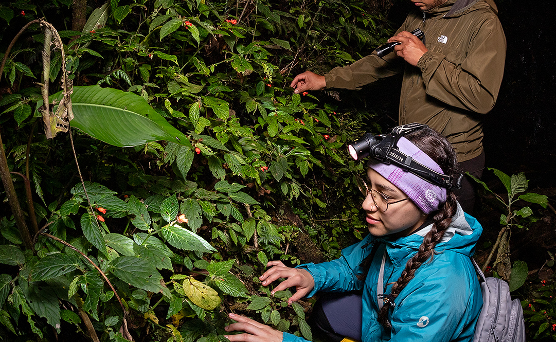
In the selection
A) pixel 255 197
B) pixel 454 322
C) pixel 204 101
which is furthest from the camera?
pixel 255 197

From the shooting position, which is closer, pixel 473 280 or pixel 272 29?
pixel 473 280

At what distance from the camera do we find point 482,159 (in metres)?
3.35

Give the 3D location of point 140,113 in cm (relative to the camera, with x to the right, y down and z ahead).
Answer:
(-51, -21, 171)

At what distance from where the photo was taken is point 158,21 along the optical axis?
2.39m

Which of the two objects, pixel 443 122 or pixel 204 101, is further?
pixel 443 122

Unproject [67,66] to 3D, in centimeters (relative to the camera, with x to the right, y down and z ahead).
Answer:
(-99, -49, 219)

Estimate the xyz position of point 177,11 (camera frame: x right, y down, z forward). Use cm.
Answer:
(-58, -93, 265)

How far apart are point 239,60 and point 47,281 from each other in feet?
4.87

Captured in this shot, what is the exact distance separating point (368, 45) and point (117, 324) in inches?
126

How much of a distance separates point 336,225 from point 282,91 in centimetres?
111

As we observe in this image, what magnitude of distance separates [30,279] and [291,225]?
1.61 meters

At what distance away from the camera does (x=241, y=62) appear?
2.58 meters

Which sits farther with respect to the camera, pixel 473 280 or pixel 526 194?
pixel 526 194

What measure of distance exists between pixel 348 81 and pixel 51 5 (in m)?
2.03

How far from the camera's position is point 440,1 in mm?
3094

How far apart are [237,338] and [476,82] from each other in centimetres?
217

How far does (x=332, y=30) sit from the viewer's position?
3.77 metres

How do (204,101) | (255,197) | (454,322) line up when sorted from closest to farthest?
(454,322), (204,101), (255,197)

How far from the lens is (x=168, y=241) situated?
197cm

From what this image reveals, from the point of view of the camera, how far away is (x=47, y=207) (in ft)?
6.85

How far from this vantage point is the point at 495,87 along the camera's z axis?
113 inches

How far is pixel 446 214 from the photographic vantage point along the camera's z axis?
2.17 m
